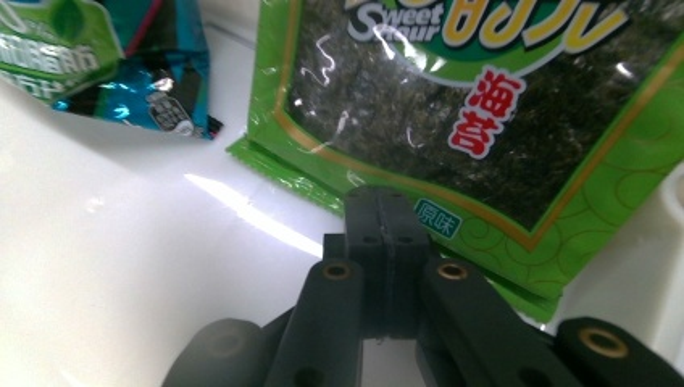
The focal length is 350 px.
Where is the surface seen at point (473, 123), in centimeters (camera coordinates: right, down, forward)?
(3.3, -1.7, 8.8)

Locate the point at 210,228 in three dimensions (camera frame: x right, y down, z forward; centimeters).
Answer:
(-4.5, 1.2, 12.2)

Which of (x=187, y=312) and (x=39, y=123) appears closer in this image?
(x=187, y=312)

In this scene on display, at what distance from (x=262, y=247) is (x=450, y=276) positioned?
2.68 inches

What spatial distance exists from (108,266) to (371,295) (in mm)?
98

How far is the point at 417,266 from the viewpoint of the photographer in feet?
0.252

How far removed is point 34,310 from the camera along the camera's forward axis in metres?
0.119

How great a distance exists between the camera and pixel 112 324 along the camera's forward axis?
0.376 ft

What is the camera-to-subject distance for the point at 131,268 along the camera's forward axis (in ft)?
0.394

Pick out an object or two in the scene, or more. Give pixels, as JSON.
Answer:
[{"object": "green seaweed packet", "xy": [484, 104]}]

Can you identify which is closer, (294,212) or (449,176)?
(449,176)

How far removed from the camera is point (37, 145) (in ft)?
0.464

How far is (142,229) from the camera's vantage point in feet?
0.408

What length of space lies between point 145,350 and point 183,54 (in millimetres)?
103

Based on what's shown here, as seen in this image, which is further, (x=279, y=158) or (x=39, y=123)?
(x=39, y=123)

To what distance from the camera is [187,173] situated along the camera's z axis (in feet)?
0.425

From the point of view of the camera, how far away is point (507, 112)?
8.4 cm

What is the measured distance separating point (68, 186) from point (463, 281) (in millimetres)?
146
